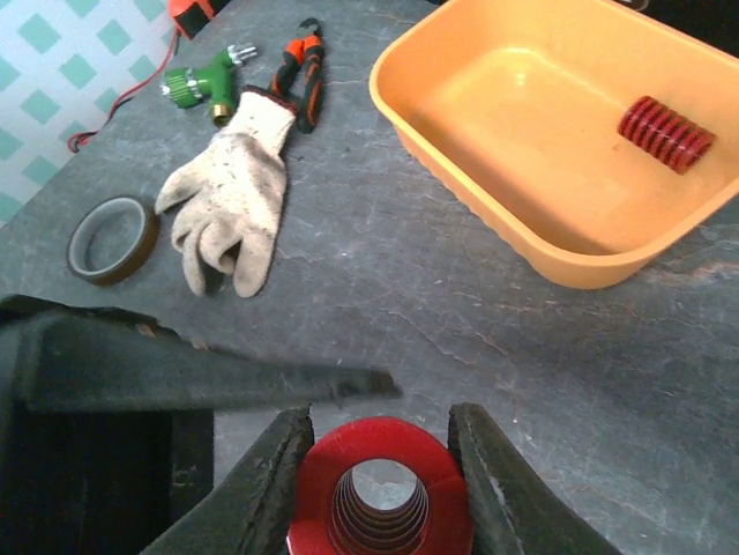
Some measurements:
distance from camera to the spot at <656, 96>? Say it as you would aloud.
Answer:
thirty centimetres
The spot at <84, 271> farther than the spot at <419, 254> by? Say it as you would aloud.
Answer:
eight centimetres
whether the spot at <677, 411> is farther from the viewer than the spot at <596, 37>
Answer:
no
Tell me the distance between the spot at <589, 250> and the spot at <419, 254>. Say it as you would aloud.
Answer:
twelve centimetres
